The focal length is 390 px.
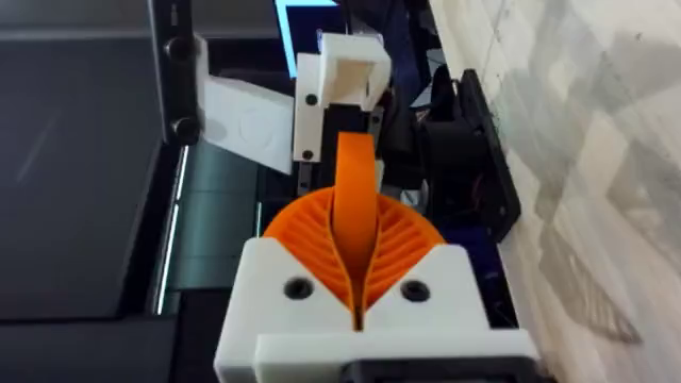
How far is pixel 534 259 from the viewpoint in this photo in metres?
0.328

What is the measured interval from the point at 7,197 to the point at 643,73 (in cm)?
342.8

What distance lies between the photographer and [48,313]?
2218mm

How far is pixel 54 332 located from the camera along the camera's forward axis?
6.854 feet

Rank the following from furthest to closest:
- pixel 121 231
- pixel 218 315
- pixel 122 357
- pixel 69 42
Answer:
1. pixel 69 42
2. pixel 121 231
3. pixel 122 357
4. pixel 218 315

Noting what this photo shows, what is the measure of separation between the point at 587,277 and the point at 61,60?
4.164 meters

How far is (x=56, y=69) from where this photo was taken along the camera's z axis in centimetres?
325.7

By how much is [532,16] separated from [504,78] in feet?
0.221

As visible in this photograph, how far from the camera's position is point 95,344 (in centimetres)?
205.9

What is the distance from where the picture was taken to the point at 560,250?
288 millimetres

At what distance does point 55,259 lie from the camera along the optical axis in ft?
7.867

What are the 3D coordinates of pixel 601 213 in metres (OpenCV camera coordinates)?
(0.159, 0.017, 0.241)

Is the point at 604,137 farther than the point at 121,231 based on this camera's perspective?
No

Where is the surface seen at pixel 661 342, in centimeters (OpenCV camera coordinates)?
(16.2, 8.0, 19.9)

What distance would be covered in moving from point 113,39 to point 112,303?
245.0 cm

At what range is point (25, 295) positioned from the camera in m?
2.271

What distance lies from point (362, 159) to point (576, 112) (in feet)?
0.624

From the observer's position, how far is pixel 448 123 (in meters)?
0.413

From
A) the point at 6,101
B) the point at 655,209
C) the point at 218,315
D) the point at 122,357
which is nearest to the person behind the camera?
the point at 655,209

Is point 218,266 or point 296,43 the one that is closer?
point 296,43

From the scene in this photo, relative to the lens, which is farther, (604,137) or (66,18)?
(66,18)

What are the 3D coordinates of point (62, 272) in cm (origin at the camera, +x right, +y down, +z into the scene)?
(-171.3, 52.7, 235.2)

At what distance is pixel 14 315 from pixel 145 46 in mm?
2355
